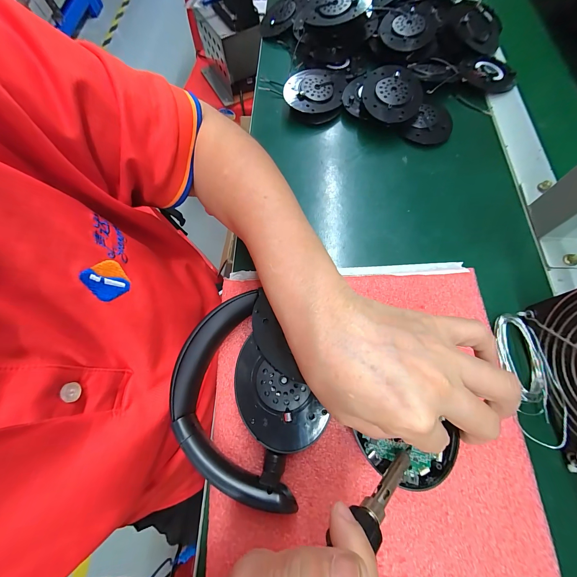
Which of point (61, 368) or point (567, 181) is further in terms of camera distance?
point (567, 181)

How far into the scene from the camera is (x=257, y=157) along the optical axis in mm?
214

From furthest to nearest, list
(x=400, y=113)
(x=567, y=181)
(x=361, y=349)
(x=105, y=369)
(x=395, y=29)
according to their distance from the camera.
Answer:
1. (x=395, y=29)
2. (x=400, y=113)
3. (x=567, y=181)
4. (x=105, y=369)
5. (x=361, y=349)

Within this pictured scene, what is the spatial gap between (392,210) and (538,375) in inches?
7.51

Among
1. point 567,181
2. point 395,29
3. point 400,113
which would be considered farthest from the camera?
point 395,29

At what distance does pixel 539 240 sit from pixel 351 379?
26.1 centimetres

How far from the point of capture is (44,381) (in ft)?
0.474

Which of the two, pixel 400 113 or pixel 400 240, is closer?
pixel 400 240

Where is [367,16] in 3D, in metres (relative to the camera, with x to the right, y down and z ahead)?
(0.103, -0.354, 0.343)

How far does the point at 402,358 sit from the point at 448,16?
48.9 centimetres

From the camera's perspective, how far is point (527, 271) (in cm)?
24.7

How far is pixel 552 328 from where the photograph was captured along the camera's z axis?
204 mm

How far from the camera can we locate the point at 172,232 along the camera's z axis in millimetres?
269

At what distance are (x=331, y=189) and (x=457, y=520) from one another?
11.82 inches

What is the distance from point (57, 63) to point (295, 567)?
264 millimetres

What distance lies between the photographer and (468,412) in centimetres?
13.5

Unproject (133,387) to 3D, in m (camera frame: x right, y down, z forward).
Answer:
(-0.121, 0.077, 0.206)

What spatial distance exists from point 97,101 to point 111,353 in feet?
0.528

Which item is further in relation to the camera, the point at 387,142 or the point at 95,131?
the point at 387,142

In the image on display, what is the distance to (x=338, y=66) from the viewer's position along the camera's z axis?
1.162ft

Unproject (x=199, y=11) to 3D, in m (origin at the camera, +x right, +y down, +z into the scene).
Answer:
(-0.222, -0.688, 0.652)

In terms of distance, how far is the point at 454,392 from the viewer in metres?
0.129

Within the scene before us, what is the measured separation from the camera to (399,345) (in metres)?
0.136
